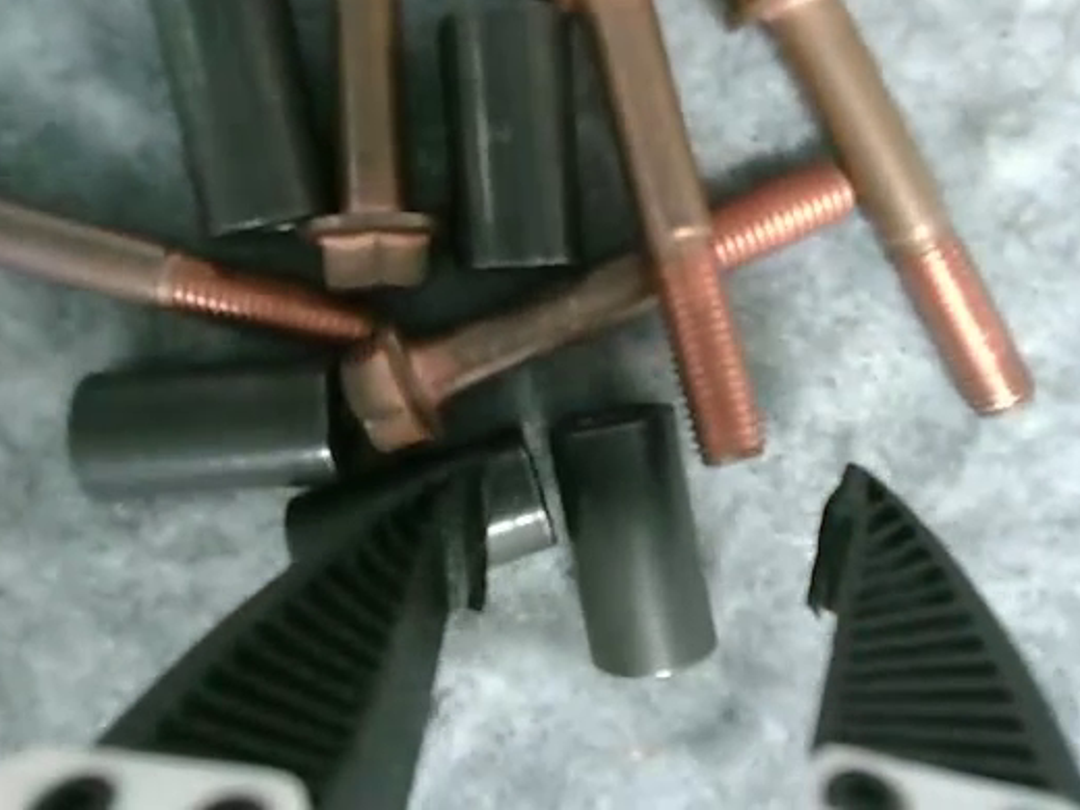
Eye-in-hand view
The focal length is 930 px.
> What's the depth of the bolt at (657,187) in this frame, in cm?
11.8
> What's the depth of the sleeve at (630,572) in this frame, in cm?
12.4
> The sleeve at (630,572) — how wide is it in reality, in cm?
1.7
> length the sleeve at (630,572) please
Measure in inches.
1.4
